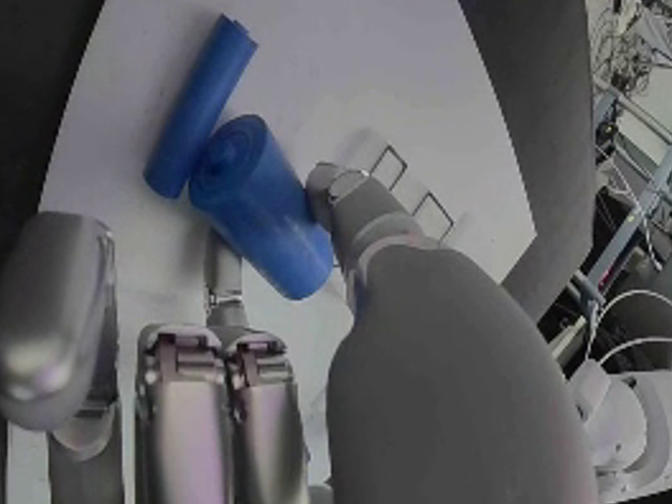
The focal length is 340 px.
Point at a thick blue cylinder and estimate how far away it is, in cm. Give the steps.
Position in the image: (225, 52)
Opposite edges: (155, 191), (240, 26)
Apparent size = √((240 − 155)² + (191 − 26)²) = 186 px
True size ≈ 5.1 cm
Depth = focal length × true size / apparent size = 340 × 5.1 / 186 = 9.3 cm
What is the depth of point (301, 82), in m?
0.123
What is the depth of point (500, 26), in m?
0.150
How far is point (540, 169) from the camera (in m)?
0.256
